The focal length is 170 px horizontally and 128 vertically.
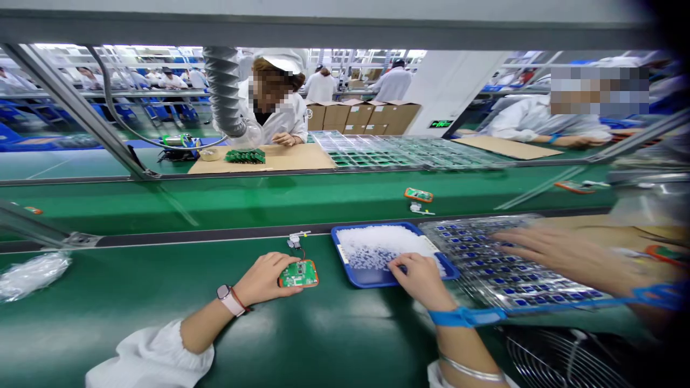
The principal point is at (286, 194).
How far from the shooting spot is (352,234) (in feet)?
1.372

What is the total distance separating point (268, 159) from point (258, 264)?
0.596m

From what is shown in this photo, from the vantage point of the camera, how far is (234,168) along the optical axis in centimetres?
71.7

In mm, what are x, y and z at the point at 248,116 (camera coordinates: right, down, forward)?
(-197, -536, 874)

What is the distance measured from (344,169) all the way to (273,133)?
1.614ft

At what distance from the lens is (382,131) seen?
2732mm

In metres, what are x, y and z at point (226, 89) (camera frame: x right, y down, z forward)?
(-0.152, -0.350, 0.425)

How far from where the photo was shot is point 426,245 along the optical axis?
1.288 feet

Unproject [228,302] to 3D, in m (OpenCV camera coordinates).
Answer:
(-0.094, 0.233, 0.271)

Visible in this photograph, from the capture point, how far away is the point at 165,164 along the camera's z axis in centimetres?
80.7

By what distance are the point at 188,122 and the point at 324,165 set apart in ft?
16.057

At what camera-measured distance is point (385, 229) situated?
1.407 feet

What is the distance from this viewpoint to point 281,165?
2.378 feet

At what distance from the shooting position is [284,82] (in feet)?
2.321

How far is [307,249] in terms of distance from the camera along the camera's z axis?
0.417m

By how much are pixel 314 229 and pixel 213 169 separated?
527 mm

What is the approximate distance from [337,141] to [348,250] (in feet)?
2.764
